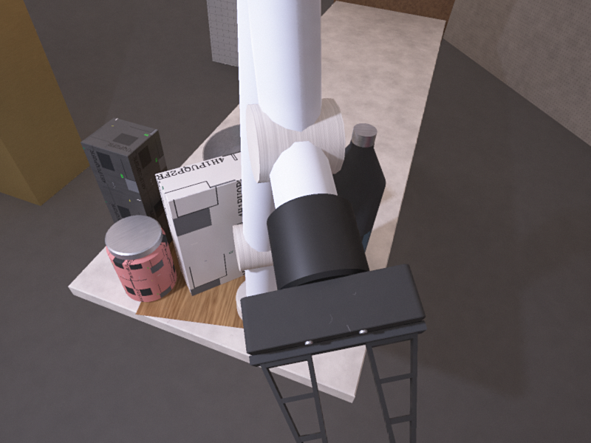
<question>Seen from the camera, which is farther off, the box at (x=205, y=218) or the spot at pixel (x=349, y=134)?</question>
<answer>The spot at pixel (x=349, y=134)</answer>
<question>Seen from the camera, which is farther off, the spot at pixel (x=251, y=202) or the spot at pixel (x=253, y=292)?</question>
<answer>The spot at pixel (x=253, y=292)</answer>
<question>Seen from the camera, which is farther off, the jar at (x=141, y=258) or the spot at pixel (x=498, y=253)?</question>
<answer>The spot at pixel (x=498, y=253)</answer>
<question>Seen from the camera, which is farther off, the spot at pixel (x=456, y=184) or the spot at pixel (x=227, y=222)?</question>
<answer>The spot at pixel (x=456, y=184)</answer>
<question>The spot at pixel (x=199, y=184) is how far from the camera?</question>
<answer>51.6 cm</answer>
